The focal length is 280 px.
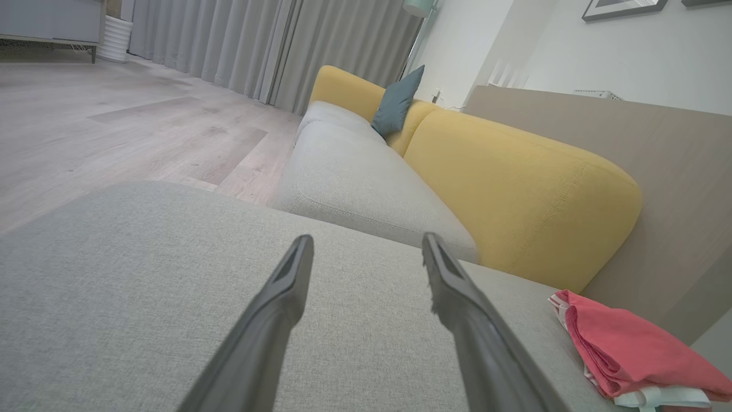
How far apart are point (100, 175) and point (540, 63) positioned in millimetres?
2260

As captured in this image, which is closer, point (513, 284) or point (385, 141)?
point (513, 284)

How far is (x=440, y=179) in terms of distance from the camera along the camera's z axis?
1.193 meters

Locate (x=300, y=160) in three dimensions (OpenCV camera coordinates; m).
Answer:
(-0.198, -0.176, 0.849)

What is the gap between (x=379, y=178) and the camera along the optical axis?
859 mm

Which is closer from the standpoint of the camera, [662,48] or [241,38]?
[662,48]

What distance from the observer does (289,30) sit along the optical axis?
10.324 ft

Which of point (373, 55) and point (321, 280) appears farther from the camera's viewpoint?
point (373, 55)

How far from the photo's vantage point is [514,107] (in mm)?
1389

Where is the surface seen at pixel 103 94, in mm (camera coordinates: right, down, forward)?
(-1601, -755, 1625)

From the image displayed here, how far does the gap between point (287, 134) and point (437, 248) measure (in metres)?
2.554

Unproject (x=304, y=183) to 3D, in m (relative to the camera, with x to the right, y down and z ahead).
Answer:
(-0.150, -0.084, 0.683)

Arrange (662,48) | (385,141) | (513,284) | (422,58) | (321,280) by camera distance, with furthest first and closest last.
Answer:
1. (422,58)
2. (385,141)
3. (662,48)
4. (513,284)
5. (321,280)

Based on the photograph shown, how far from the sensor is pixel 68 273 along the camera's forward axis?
0.737ft

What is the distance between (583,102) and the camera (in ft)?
3.360

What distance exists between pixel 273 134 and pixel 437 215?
190.8cm

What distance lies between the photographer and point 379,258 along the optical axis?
1.397 feet

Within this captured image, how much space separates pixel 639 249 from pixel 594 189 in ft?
0.862

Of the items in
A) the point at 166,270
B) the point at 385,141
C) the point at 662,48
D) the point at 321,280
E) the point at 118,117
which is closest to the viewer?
the point at 166,270

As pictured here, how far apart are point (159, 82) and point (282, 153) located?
151.7 centimetres

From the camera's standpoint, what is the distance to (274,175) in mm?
1547

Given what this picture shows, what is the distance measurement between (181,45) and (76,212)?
3.800 m

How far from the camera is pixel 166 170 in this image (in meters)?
1.142
